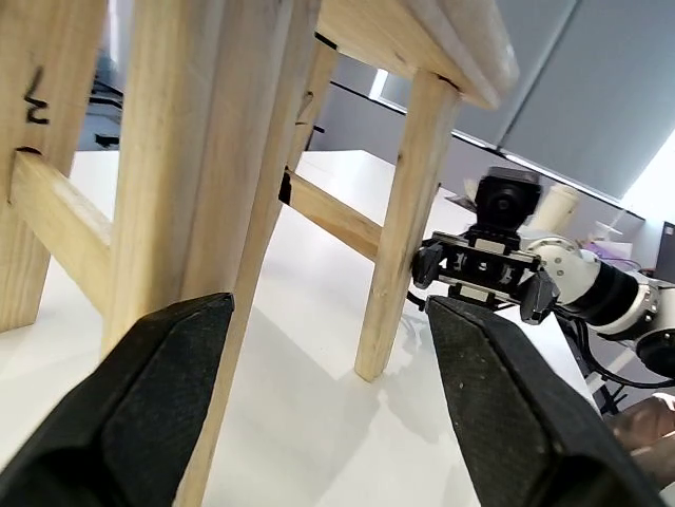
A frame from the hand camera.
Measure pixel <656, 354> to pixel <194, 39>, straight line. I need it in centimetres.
45.9 cm.
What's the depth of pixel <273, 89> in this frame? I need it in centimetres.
9.6 cm.
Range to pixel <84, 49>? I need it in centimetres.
16.5 cm.
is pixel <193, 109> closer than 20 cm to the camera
Yes.
